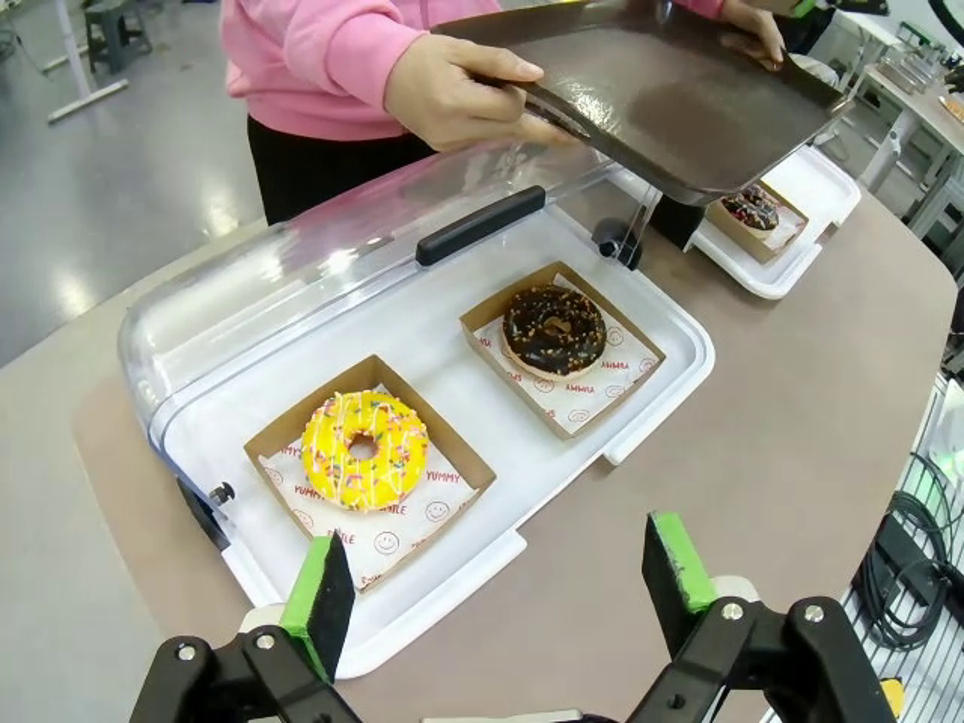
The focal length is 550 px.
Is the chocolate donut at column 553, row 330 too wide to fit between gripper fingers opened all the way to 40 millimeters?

yes

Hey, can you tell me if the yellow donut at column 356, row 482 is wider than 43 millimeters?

yes

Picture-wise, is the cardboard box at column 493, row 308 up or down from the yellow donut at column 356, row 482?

up

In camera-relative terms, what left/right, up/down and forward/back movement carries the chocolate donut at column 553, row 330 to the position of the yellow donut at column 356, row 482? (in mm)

left by 153 millimeters, down by 115 millimeters and back by 99 millimeters

